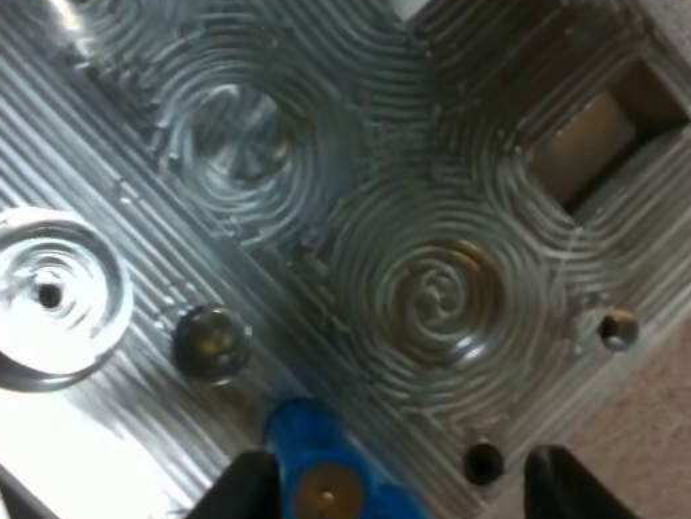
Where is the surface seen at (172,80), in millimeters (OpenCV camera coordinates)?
(-38, -40, 183)

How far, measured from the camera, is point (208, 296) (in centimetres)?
18.6

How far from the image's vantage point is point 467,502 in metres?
0.198

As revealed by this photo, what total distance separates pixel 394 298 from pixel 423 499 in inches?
1.95

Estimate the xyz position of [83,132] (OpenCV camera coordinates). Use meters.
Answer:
(-0.057, -0.028, 0.181)

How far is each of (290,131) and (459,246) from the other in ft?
0.159

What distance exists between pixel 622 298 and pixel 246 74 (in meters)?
0.106

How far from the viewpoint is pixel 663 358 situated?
0.875 ft

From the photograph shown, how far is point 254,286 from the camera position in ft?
0.614

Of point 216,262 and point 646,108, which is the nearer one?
point 216,262

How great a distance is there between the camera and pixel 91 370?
183 mm

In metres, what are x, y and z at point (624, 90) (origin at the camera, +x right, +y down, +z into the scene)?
(0.069, -0.042, 0.203)

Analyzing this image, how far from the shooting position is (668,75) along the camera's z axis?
201mm

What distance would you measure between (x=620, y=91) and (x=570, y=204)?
0.031m

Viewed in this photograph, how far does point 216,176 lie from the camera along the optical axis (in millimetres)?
185

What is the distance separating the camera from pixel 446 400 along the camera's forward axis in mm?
195

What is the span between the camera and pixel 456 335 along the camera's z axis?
0.196 metres

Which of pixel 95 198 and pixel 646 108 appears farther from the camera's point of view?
pixel 646 108

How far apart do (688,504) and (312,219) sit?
17.3 centimetres

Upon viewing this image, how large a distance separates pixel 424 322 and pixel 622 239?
54mm
